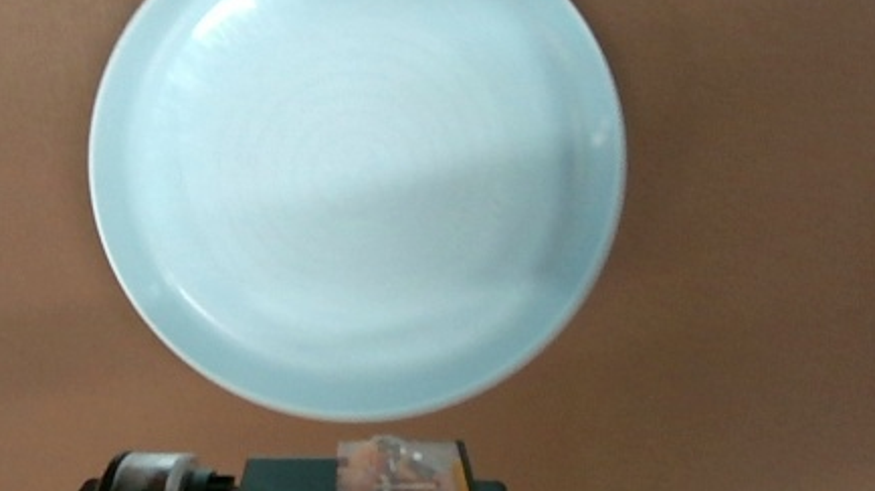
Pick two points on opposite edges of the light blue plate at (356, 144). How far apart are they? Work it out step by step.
Actual span ≈ 18.4 cm
Opposite edges: (89, 160), (623, 160)
Span in the image = 623 - 89 = 534 px
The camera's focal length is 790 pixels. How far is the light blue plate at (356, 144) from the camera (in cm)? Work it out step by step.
Depth = focal length * actual span / span in the image = 790 * 18.4 / 534 = 27.2 cm
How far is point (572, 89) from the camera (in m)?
0.268
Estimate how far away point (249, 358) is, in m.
0.303
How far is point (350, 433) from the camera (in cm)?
32.5
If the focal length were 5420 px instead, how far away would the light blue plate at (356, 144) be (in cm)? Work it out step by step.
Depth = focal length * actual span / span in the image = 5420 * 18.4 / 534 = 186.8 cm
